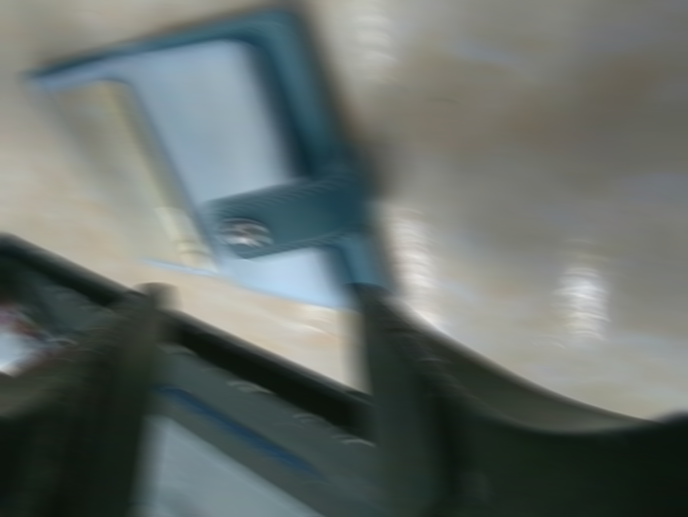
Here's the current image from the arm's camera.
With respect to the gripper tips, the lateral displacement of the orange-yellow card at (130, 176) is 54 millimetres left.
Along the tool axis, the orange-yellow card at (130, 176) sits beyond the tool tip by 75 millimetres.
